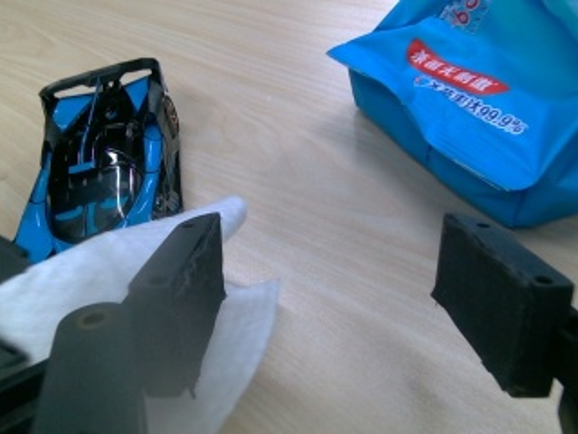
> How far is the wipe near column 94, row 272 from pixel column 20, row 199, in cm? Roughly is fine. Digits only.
16
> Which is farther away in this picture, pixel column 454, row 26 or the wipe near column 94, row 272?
pixel column 454, row 26
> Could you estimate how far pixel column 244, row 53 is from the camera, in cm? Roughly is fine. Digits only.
28
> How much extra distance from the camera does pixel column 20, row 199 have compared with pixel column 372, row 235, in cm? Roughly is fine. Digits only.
5
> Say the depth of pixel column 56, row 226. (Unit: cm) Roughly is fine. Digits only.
17
